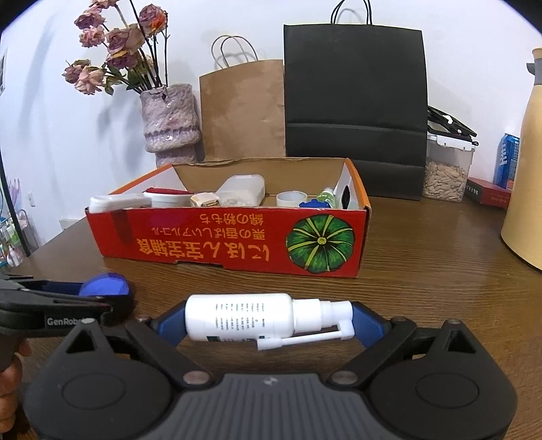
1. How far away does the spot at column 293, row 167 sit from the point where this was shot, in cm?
41.5cm
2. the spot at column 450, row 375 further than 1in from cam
yes
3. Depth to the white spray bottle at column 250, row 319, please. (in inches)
4.7in
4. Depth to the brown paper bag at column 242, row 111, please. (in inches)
18.5in
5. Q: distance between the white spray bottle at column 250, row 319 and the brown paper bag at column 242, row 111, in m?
0.472m
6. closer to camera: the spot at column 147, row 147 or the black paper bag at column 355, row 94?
the black paper bag at column 355, row 94
